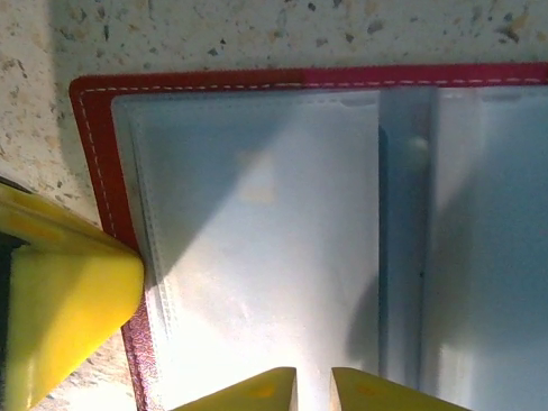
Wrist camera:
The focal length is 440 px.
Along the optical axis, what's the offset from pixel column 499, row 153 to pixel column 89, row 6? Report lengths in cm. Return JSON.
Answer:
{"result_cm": 2.3}
